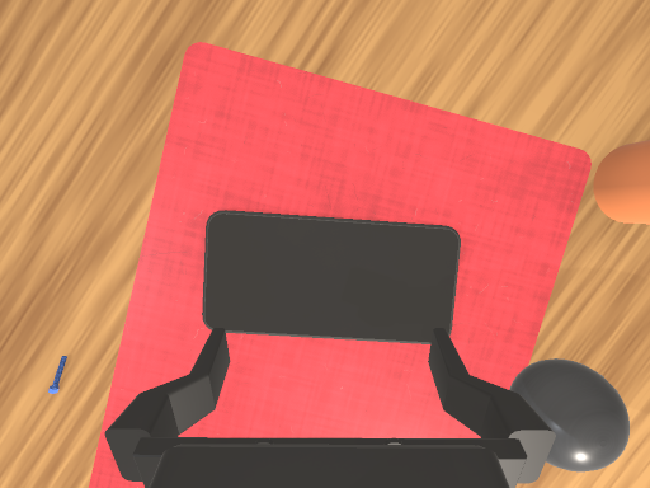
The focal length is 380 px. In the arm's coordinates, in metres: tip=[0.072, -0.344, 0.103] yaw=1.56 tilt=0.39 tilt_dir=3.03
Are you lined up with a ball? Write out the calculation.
Ball: pixel (577, 413)
Where the gripper would land: (323, 302)
Offset right in the image: about 0.123 m
Offset up in the image: about -0.046 m
Image right, in the arm's axes = (cos(yaw), sin(yaw)) = (cos(1.56), sin(1.56)) = (0.011, 1.000)
Image up, in the arm's axes = (-sin(yaw), cos(yaw)) = (-1.000, 0.011)
Move = offset right * image right + offset up * image up = 0.123 * (0.011, 1.000) + (-0.046) * (-1.000, 0.011) = (0.047, 0.122) m
Goal = tip + move = (0.072, -0.344) + (0.047, 0.122) = (0.119, -0.222) m
Distance to move = sqrt(0.047^2 + 0.122^2) = 0.131 m
Lined up (within 0.02 m)? 0.131 >= 0.02, so no
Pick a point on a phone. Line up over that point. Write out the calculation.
Phone: pixel (329, 277)
Where the gripper would land: (323, 302)
Offset right in the image: about 0.004 m
Offset up in the image: about 0.015 m
Image right, in the arm's axes = (cos(yaw), sin(yaw)) = (cos(1.56), sin(1.56)) = (0.011, 1.000)
Image up, in the arm's axes = (-sin(yaw), cos(yaw)) = (-1.000, 0.011)
Move = offset right * image right + offset up * image up = 0.004 * (0.011, 1.000) + 0.015 * (-1.000, 0.011) = (-0.015, 0.004) m
Goal = tip + move = (0.072, -0.344) + (-0.015, 0.004) = (0.057, -0.340) m
Distance to move = sqrt((-0.015)^2 + 0.004^2) = 0.016 m
Lined up already (within 0.02 m)? 0.016 < 0.02, so yes
